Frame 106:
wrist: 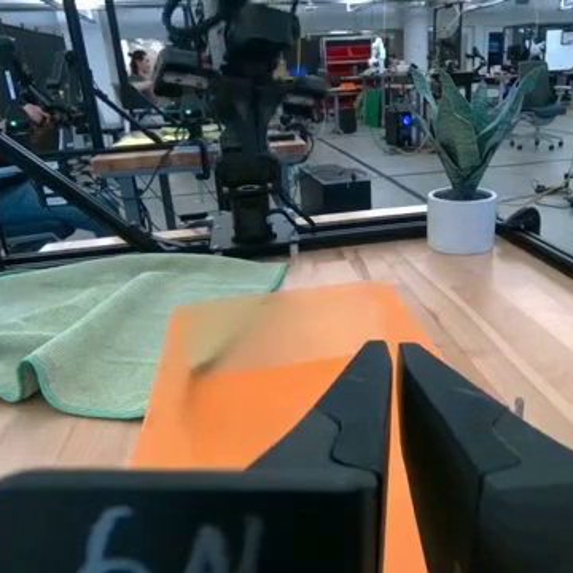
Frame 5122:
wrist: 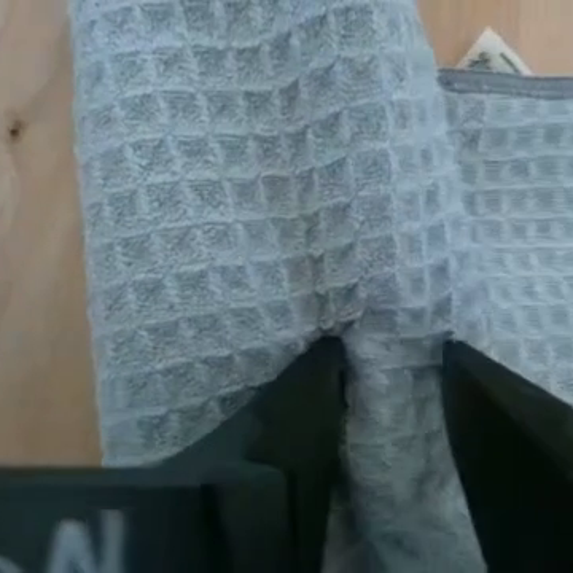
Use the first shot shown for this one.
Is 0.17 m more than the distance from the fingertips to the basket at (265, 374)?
No.
